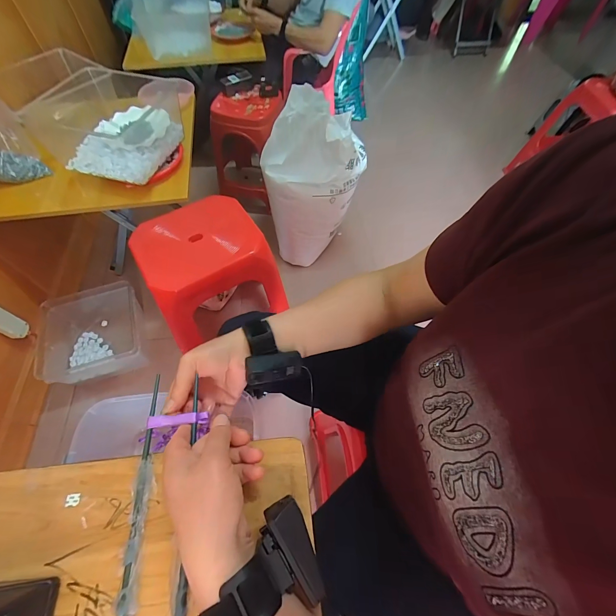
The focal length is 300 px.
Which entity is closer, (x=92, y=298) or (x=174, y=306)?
(x=174, y=306)

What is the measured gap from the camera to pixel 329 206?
114.6 cm

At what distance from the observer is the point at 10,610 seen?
0.724 feet

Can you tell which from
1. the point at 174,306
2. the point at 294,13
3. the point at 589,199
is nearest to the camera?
the point at 589,199

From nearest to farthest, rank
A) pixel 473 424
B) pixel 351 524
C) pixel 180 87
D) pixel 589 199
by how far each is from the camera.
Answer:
pixel 589 199 → pixel 473 424 → pixel 351 524 → pixel 180 87

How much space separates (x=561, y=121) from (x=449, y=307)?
6.669ft

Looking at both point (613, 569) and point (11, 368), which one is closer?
point (613, 569)

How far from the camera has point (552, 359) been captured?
0.190m

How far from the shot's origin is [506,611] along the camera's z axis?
7.88 inches

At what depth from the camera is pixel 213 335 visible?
4.099 feet

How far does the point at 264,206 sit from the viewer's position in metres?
1.513

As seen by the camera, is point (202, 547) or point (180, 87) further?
point (180, 87)

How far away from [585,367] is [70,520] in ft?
1.413

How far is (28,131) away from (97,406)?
76.2 cm

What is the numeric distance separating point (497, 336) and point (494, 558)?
0.496 ft

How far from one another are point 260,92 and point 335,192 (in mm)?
614

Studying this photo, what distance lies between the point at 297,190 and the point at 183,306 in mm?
591

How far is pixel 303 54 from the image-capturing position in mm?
1401

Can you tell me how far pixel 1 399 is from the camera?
2.815 ft

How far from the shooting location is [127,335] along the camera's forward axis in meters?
1.130

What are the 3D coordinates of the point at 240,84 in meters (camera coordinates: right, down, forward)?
(-0.289, -0.936, 1.265)

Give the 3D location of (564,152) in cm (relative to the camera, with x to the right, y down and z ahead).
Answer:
(16.6, -10.1, 20.1)

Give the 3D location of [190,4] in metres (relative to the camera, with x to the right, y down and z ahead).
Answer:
(-0.549, -1.404, 1.393)
